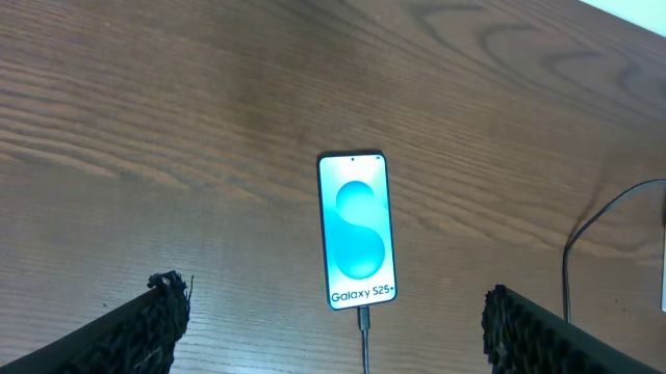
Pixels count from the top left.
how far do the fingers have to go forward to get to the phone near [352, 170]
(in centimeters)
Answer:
25.6
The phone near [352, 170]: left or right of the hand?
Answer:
right
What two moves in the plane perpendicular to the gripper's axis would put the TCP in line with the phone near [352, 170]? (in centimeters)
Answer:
right: 1.7 and down: 6.8
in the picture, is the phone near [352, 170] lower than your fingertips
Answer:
no
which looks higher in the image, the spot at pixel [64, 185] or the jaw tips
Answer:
the spot at pixel [64, 185]
